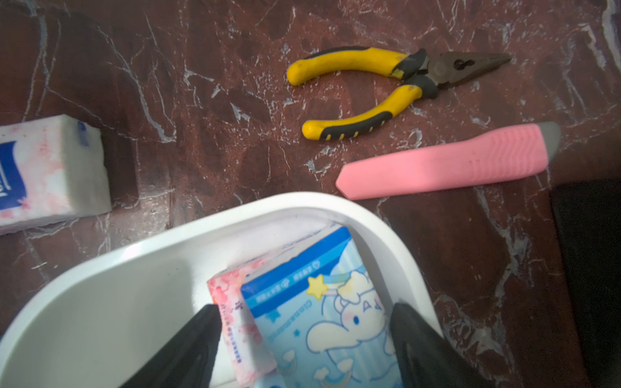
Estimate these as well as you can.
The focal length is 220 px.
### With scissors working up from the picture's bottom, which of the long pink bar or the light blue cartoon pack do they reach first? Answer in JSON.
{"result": "the light blue cartoon pack"}

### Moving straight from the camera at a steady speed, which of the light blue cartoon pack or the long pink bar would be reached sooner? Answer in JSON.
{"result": "the light blue cartoon pack"}

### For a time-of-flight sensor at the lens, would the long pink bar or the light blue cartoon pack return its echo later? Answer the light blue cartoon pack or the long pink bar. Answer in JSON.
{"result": "the long pink bar"}

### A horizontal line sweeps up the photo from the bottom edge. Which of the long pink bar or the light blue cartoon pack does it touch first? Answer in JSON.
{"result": "the light blue cartoon pack"}

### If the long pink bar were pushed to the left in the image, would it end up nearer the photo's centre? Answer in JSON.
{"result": "yes"}

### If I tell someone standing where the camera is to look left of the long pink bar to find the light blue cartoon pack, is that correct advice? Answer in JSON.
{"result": "yes"}

